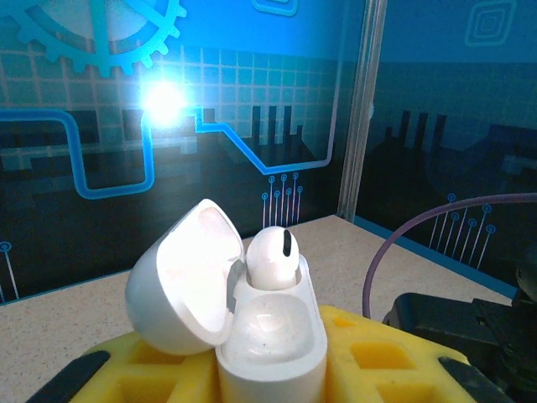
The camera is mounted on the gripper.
Question: Tap the earbud located at (x=273, y=255) on its right side, camera view. Does the earbud located at (x=273, y=255) end up farther or closer, relative to the lid?
Answer: closer

Question: Put a dot at the midpoint of the lid and the earbud located at (x=273, y=255): is the earbud located at (x=273, y=255) to the dot's left or right?
Answer: right

